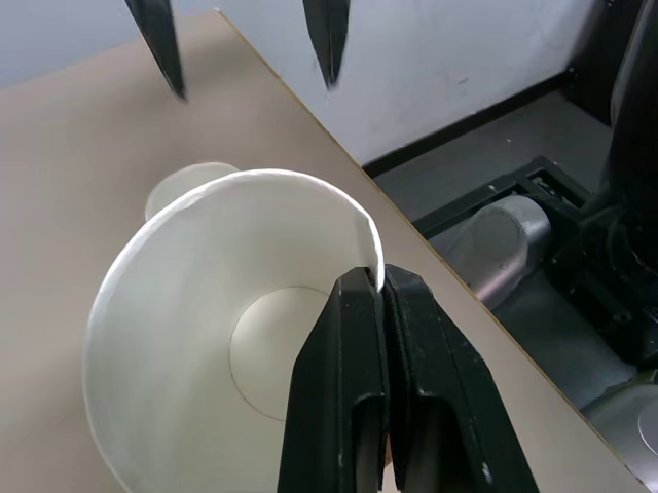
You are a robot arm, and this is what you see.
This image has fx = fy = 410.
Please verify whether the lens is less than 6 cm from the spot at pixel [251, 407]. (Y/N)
N.
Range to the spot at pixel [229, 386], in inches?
5.4 in.
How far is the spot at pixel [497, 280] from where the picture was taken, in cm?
46.4 cm.
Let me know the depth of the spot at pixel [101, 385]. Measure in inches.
3.4 in.
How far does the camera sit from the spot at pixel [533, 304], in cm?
44.9 cm.
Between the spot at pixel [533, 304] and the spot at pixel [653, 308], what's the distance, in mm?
120 mm.
